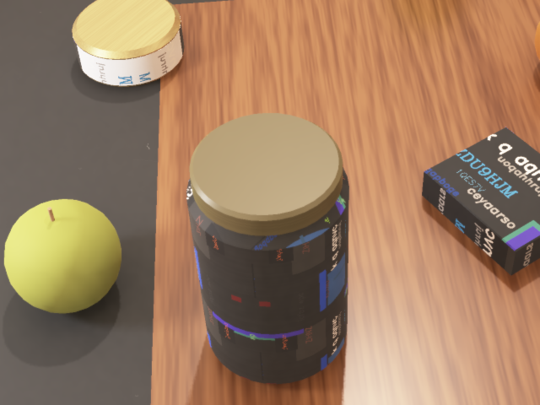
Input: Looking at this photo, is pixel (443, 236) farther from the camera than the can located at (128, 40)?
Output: No.
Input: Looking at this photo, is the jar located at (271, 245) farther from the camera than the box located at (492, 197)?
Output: No.
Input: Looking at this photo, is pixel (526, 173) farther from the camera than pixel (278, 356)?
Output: Yes.
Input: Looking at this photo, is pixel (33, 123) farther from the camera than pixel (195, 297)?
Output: Yes.
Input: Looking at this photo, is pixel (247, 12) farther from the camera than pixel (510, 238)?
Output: Yes.
